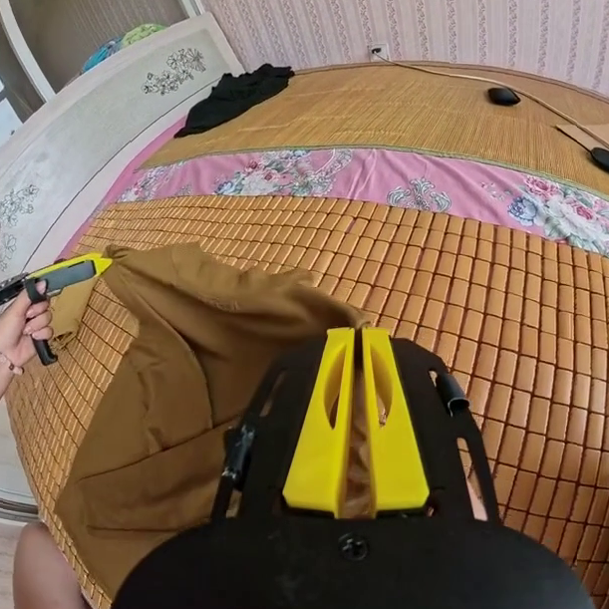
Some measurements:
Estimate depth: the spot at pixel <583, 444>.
It's about 14.9 cm away.
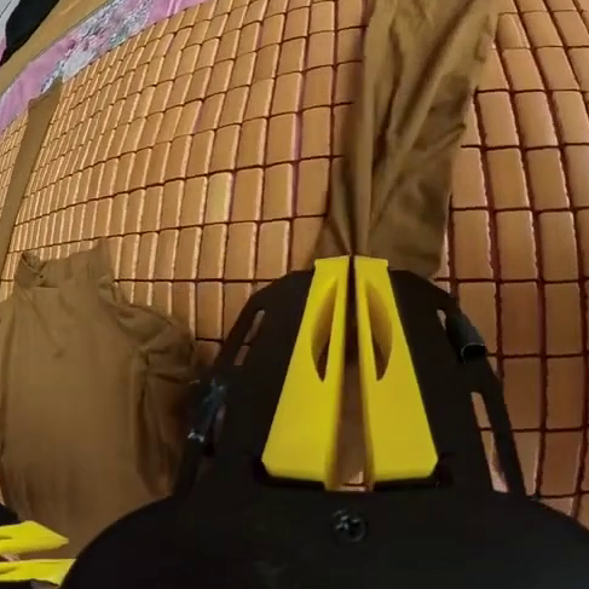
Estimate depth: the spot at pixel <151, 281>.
It's about 23.6 cm away.
